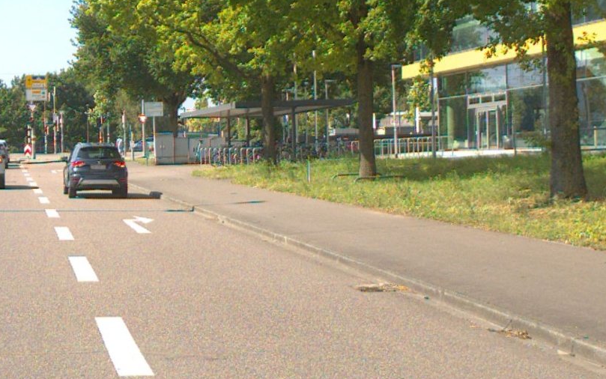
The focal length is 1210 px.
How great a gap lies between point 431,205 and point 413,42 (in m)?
3.32

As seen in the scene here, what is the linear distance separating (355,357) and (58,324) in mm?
2847

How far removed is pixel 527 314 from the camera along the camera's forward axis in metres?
10.6

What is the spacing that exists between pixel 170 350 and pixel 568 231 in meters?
9.44

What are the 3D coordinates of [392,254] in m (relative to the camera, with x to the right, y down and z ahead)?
(1.12, 0.78, 15.69)

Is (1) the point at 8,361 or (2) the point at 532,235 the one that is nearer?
(1) the point at 8,361

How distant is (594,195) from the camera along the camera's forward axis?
73.1ft

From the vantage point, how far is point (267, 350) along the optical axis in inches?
363

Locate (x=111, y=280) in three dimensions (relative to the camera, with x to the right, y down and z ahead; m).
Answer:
(-2.19, 1.01, 13.84)

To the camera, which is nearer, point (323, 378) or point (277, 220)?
point (323, 378)

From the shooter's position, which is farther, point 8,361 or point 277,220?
point 277,220

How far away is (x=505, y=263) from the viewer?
1428 centimetres

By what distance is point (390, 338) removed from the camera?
32.7ft

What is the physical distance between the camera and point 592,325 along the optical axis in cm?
991

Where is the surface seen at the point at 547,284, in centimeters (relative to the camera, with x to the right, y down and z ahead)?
(237, 89, 1232)

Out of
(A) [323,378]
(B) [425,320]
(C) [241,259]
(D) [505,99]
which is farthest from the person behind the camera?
(D) [505,99]

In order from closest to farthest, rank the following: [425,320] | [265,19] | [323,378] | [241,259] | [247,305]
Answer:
1. [323,378]
2. [425,320]
3. [247,305]
4. [241,259]
5. [265,19]

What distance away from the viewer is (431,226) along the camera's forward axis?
19.7m

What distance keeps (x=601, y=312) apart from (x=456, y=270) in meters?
3.41

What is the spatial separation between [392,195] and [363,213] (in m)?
3.46

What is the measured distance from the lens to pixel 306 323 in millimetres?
10680

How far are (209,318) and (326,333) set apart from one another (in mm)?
1284

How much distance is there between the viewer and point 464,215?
2137 cm
